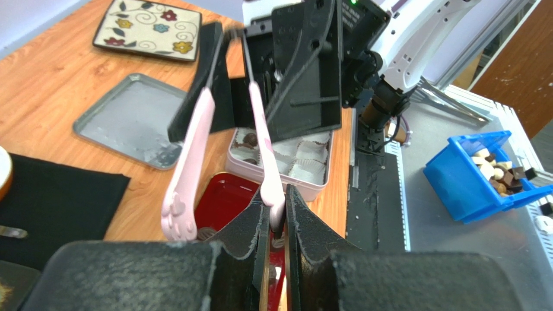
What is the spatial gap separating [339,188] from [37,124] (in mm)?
547

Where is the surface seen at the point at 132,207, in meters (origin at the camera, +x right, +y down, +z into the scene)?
(-0.228, 0.076, 0.430)

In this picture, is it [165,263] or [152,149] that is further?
[152,149]

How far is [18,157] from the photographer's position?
0.419 meters

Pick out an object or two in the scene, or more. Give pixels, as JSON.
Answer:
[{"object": "blue bin", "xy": [484, 172]}]

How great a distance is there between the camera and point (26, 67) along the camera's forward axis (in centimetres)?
52.5

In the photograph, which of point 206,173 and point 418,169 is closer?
point 206,173

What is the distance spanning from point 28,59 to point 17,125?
16.6cm

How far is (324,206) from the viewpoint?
526mm

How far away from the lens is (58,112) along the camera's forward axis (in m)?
0.488

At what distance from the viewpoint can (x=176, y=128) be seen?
21.7cm

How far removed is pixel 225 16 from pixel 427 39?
0.575m

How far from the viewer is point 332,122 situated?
22.1cm

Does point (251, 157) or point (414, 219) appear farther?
point (414, 219)

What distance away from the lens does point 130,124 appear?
514 millimetres

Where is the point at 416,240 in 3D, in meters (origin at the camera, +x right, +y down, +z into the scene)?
(0.260, 0.157, 0.532)

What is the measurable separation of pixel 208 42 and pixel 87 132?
362mm

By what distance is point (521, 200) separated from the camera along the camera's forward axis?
0.523 metres
